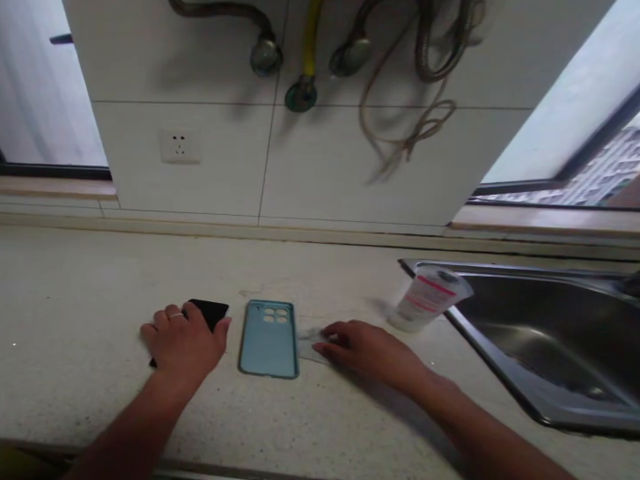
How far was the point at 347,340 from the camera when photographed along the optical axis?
0.379 metres

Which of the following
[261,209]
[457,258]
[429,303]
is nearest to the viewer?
[429,303]

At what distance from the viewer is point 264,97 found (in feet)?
1.776

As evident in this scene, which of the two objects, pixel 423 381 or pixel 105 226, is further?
pixel 105 226

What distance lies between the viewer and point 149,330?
305mm

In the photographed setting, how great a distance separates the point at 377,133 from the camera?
0.626m

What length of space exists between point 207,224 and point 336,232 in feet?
1.097

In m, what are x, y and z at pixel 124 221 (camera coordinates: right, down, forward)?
(-0.512, -0.073, 0.626)

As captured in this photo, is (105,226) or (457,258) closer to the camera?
(105,226)

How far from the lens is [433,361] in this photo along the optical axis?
1.461 feet

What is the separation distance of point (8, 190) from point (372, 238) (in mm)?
980

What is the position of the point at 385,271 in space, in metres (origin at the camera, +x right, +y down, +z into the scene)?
(0.130, 0.094, 0.676)

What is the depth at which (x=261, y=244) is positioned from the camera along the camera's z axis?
2.323 feet

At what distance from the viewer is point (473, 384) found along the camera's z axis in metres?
0.422

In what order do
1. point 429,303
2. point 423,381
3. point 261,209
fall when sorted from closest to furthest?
1. point 423,381
2. point 429,303
3. point 261,209

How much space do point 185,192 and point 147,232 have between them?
19.5 cm

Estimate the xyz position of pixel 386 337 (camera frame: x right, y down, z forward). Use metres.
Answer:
(0.076, 0.160, 0.368)

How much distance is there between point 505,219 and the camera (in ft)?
2.857

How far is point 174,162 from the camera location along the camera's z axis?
566mm

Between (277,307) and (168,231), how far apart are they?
43.0 cm

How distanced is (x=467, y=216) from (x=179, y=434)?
830mm

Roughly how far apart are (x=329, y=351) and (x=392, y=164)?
0.518 meters

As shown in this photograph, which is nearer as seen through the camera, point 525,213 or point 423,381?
point 423,381
